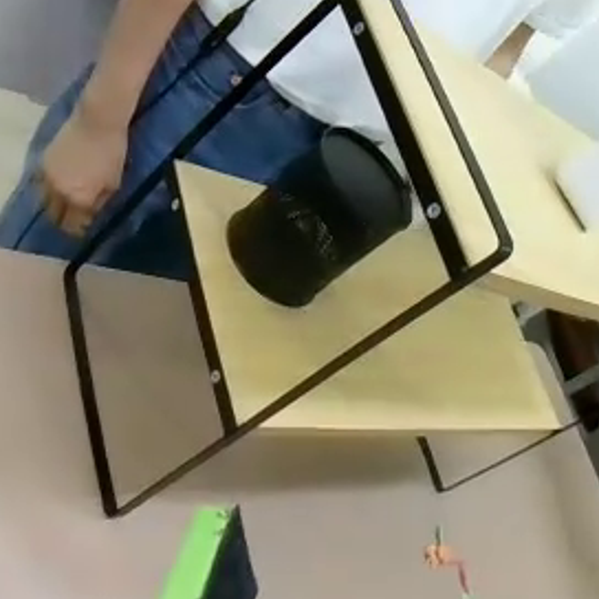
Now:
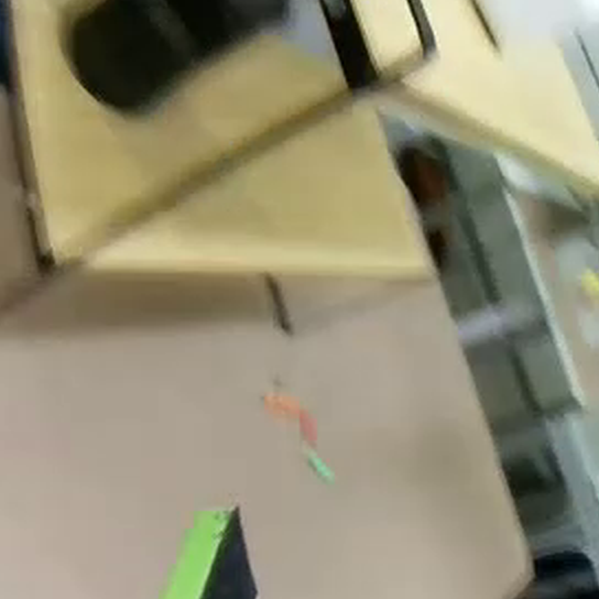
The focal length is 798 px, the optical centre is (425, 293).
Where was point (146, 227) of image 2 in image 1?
[308, 397]
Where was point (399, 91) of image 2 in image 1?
[492, 280]
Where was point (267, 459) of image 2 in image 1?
out of view
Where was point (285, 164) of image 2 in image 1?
[423, 340]
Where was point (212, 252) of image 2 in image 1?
[364, 415]
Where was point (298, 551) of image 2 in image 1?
out of view
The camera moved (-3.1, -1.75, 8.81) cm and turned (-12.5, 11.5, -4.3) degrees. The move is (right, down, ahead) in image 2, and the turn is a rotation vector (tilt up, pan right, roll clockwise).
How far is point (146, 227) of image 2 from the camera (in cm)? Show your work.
Same point in image 1: (308, 397)
Lens distortion: too large to triangulate
Estimated depth ≈ 40.1 cm
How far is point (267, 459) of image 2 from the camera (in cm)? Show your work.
Same point in image 1: out of view, so can't triangulate
Estimated depth ≈ 66.8 cm
